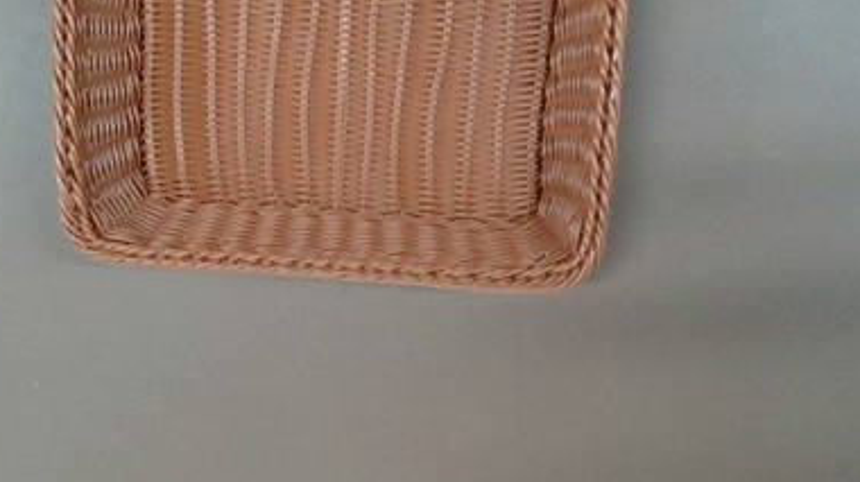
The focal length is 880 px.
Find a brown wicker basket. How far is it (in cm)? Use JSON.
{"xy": [333, 71], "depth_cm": 58.9}
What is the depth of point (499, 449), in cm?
63.7
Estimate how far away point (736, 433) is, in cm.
63.0
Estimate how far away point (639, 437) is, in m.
0.632
